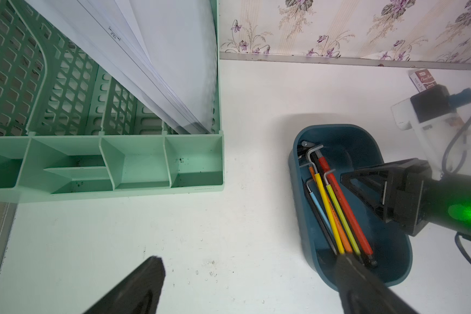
Prompt: Does the end effector need a leftward or rightward shift to align with the blue storage box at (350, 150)? Answer in JSON.
Response: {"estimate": "right"}

Prompt: Would the blue storage box remain out ahead of the end effector after it moves 0.41 meters forward? Answer in JSON.
Response: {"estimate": false}

